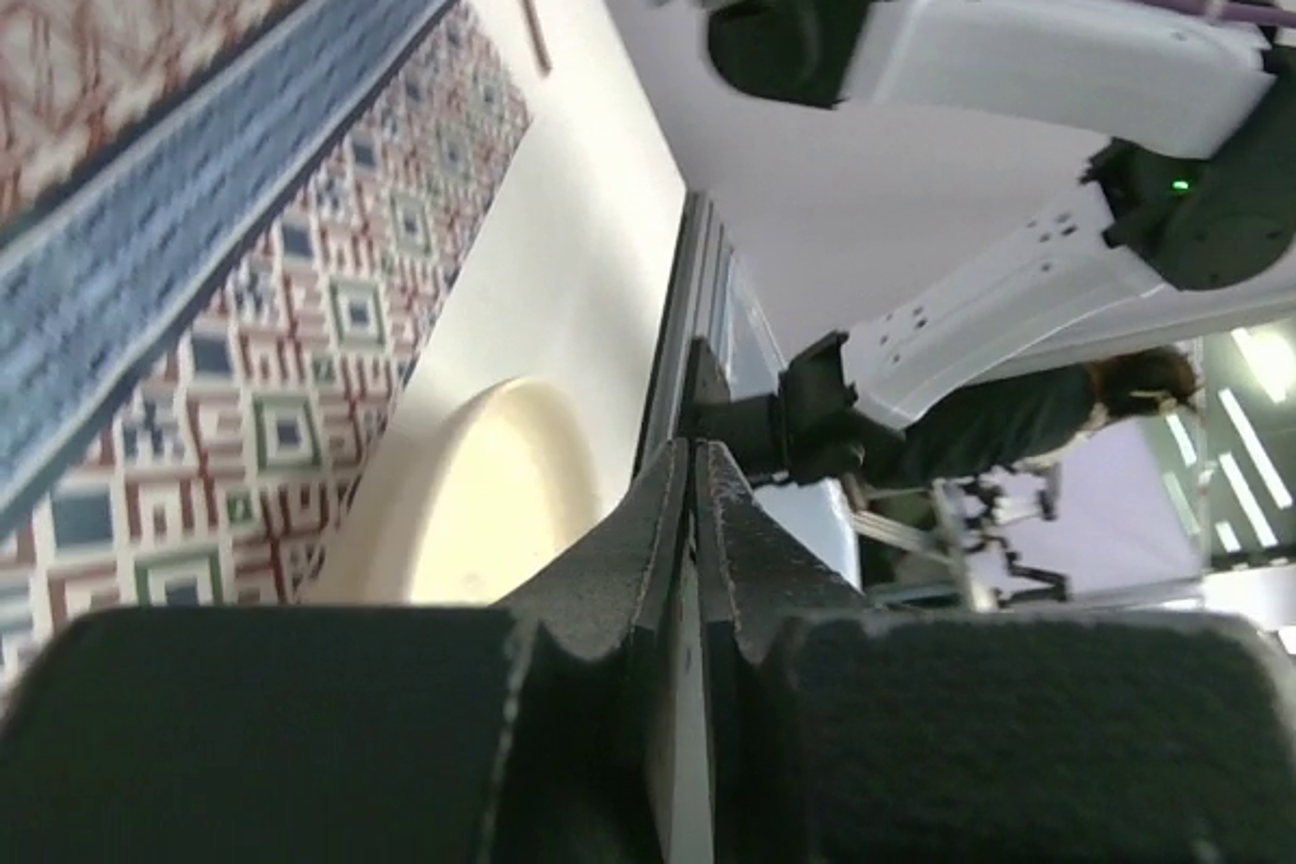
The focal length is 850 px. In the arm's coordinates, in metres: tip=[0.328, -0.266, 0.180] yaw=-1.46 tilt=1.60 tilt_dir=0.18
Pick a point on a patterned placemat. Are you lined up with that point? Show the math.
Patterned placemat: pixel (263, 115)
Where the gripper would land if lowered vertically: (31, 606)
Gap right in the image ≈ -0.021 m (measured in the arm's xy plane; from this camera angle, the point appears right of the landing spot)
Gap up in the image ≈ 0.174 m
Image right, in the arm's axes = (cos(yaw), sin(yaw)) = (cos(-1.46), sin(-1.46)) = (0.111, -0.994)
Image up, in the arm's axes = (-sin(yaw), cos(yaw)) = (0.994, 0.111)
Move = gap right × image right + gap up × image up = -0.021 × (0.111, -0.994) + 0.174 × (0.994, 0.111) = (0.171, 0.040) m
Goal = tip + move = (0.328, -0.266) + (0.171, 0.040) = (0.499, -0.226) m
Length of the move = √(0.171² + 0.040²) = 0.176 m
Lined up (within 0.02 m)? 0.176 ≥ 0.02, so no
